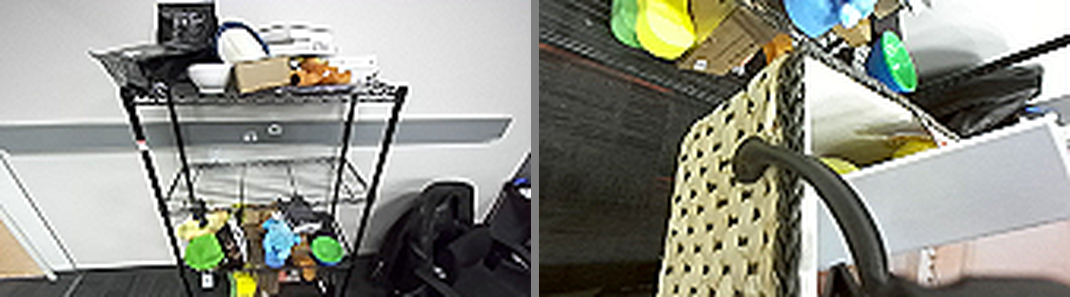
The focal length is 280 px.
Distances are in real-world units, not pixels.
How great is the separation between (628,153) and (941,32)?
46.44 inches

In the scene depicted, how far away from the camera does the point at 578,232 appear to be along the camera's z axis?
0.64m

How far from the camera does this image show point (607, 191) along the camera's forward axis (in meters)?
0.69

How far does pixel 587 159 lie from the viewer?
674 mm

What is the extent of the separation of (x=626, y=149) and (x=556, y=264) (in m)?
0.29

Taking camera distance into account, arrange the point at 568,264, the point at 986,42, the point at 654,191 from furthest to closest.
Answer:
the point at 986,42, the point at 654,191, the point at 568,264

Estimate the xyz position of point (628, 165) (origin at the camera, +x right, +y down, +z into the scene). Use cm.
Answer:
(-44.8, 2.5, 73.5)

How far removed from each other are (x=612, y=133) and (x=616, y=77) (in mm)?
159

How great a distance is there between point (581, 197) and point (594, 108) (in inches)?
8.70

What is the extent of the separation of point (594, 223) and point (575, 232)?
39 millimetres

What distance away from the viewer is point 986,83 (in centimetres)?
102.2

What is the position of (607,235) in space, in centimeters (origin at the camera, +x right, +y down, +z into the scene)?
(-46.3, 18.9, 67.2)

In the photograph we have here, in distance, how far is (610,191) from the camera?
0.69m

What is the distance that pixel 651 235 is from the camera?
2.433 feet

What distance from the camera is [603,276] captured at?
0.65 meters

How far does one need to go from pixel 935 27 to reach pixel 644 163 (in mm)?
1140

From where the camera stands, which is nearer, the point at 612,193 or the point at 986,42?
the point at 612,193

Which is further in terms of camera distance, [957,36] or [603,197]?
[957,36]

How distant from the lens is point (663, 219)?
77.5 cm

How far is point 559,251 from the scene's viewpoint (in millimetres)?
606

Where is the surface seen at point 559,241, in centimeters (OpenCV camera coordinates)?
(-52.3, 18.5, 60.9)

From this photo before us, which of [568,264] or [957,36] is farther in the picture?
[957,36]

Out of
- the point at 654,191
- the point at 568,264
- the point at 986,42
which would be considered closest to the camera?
the point at 568,264
